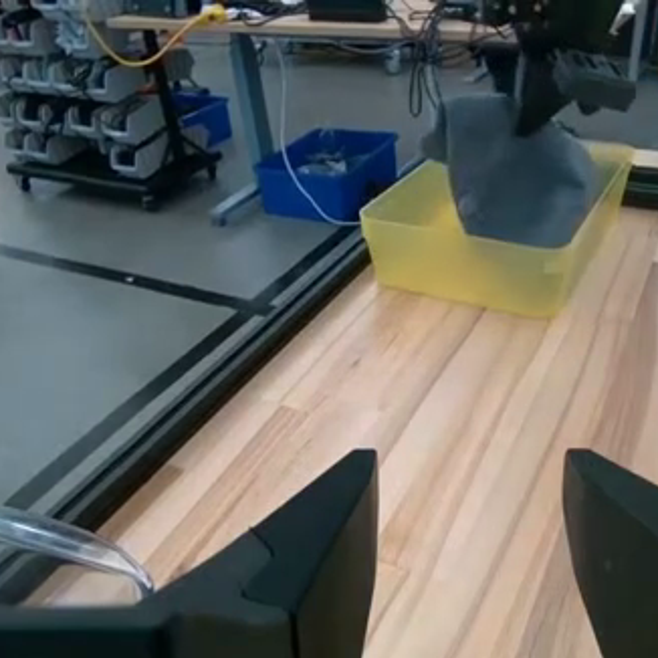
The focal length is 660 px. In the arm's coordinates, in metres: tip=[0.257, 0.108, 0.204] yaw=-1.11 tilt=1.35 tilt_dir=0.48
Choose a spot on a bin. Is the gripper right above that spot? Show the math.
Bin: at (459, 257)
Where the gripper would land: below the picture
Error right in the picture ≈ 0.015 m
Error up in the picture ≈ 0.416 m
Picture right, in the arm's axes = (cos(yaw), sin(yaw)) = (cos(-1.11), sin(-1.11)) = (0.445, -0.896)
Picture up, in the arm's axes = (-sin(yaw), cos(yaw)) = (0.896, 0.445)
Move = error right × picture right + error up × picture up = 0.015 × (0.445, -0.896) + 0.416 × (0.896, 0.445) = (0.379, 0.172) m
Target = tip + move = (0.257, 0.108) + (0.379, 0.172) = (0.636, 0.280) m
Length of the move = √(0.379² + 0.172²) = 0.416 m
Lined up (within 0.02 m)? 0.416 ≥ 0.02, so no
